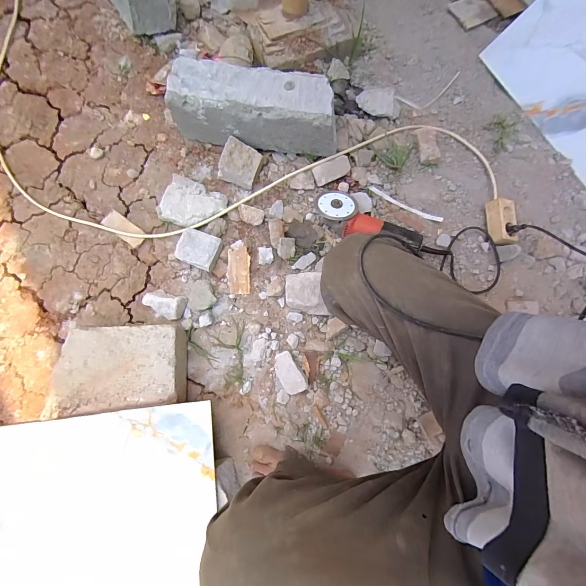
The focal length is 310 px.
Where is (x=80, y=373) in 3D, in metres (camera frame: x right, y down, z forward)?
(-0.453, 0.172, 0.663)

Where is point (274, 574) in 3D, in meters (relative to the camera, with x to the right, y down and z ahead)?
(-0.017, 0.244, 0.277)

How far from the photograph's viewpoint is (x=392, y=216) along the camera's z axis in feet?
2.774

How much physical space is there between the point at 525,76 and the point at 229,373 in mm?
1183

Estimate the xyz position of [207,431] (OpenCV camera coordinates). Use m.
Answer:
(-0.175, 0.281, 0.642)

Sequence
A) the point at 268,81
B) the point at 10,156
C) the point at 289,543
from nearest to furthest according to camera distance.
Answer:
1. the point at 289,543
2. the point at 268,81
3. the point at 10,156

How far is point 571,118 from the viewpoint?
85.6 centimetres

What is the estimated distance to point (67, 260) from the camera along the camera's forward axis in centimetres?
79.5

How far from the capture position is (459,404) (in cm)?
43.4

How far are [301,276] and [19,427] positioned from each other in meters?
0.675

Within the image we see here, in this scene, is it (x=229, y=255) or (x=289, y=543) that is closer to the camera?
(x=289, y=543)

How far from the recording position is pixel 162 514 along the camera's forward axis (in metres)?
0.619

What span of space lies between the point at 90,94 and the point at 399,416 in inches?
46.39

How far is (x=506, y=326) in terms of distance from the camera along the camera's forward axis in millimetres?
297

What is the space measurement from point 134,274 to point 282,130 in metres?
0.526

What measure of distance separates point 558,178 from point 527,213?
5.40 inches

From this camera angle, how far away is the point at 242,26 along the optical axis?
925 mm

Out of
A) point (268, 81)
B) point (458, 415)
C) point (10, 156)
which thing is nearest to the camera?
point (458, 415)

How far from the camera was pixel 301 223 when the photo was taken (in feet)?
2.710

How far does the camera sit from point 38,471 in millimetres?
623

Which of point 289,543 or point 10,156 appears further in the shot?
point 10,156

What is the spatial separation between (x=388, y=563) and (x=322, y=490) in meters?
0.087
